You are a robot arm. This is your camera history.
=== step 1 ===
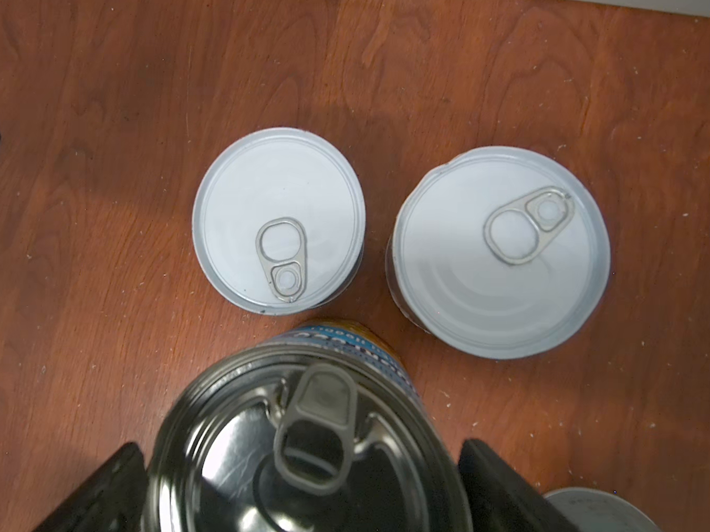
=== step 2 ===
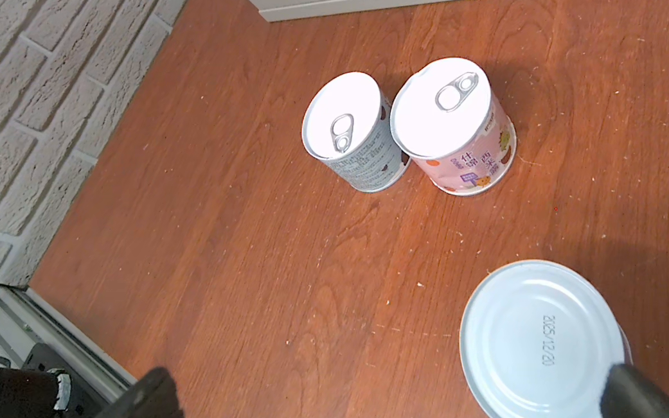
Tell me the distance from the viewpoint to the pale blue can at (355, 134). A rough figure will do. Maybe 33cm.
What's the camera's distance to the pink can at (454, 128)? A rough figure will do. Approximately 27cm.
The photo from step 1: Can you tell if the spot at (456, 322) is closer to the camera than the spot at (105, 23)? Yes.
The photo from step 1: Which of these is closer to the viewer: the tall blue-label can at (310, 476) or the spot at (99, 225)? The tall blue-label can at (310, 476) is closest.
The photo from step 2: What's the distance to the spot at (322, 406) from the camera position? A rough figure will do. The depth is 34cm.
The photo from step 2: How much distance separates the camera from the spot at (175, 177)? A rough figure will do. It's 58cm away.
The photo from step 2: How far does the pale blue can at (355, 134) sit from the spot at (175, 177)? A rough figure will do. They're about 33cm apart.
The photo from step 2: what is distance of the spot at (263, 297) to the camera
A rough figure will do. Maybe 41cm.
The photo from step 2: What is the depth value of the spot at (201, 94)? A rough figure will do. 62cm from the camera.
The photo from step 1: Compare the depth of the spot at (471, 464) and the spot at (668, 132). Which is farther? The spot at (668, 132) sits farther back.
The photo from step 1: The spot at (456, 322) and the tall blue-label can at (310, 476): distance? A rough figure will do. About 8cm apart.
